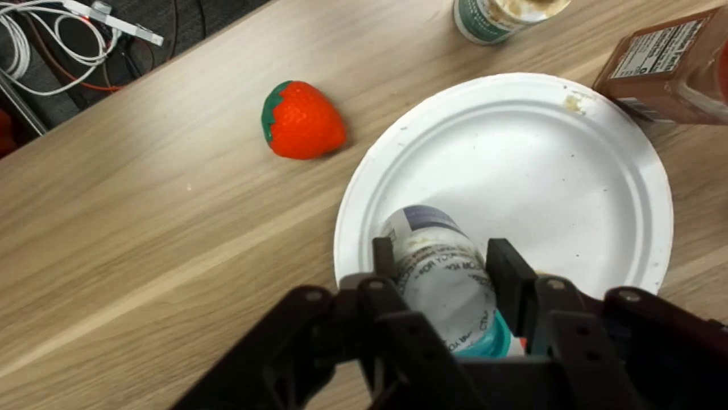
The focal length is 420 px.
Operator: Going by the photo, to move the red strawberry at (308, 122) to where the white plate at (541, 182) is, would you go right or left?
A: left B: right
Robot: B
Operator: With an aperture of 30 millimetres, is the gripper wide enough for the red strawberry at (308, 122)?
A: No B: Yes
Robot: A
